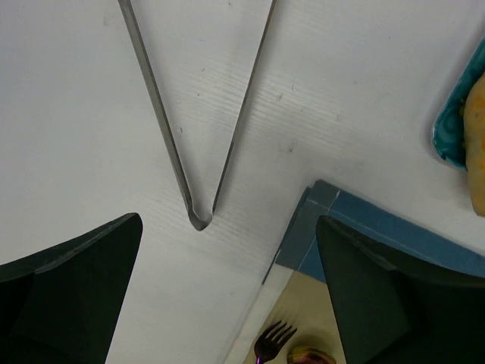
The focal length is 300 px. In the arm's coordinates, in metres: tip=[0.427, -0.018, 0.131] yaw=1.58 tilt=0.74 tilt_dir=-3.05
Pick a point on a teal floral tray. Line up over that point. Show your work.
Teal floral tray: at (449, 125)
Where the gripper would land: (243, 187)
Error right in the image ≈ 0.157 m
Error up in the image ≈ 0.054 m
Image right, in the arm's axes = (cos(yaw), sin(yaw)) = (cos(1.58), sin(1.58)) = (-0.009, 1.000)
Image up, in the arm's axes = (-sin(yaw), cos(yaw)) = (-1.000, -0.009)
Move = error right × image right + error up × image up = 0.157 × (-0.009, 1.000) + 0.054 × (-1.000, -0.009) = (-0.055, 0.157) m
Target = tip + move = (0.427, -0.018) + (-0.055, 0.157) = (0.372, 0.139) m
Length of the move = √((-0.055)² + 0.157²) = 0.166 m
Lined up before the move (within 0.02 m)? 0.166 ≥ 0.02, so no
